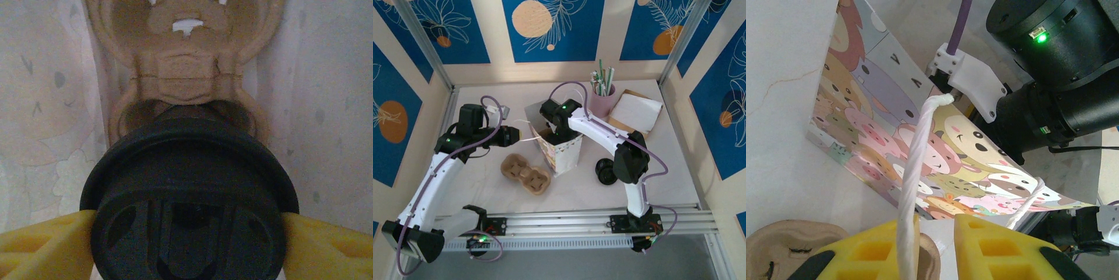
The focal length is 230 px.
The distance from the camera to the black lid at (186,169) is 7.4 cm.
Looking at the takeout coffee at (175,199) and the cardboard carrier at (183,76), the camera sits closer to the takeout coffee.
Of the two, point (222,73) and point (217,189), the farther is point (222,73).
